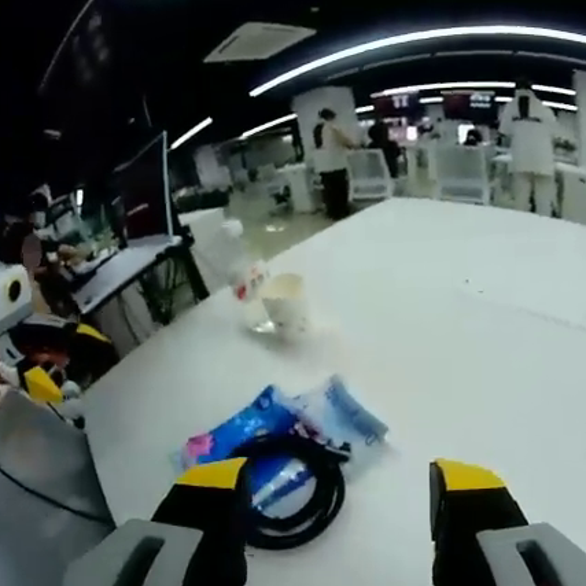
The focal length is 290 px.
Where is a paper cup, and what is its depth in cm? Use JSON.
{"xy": [287, 325], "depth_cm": 39.7}
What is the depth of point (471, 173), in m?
1.991
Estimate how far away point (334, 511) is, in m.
0.196
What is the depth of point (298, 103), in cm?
370.0
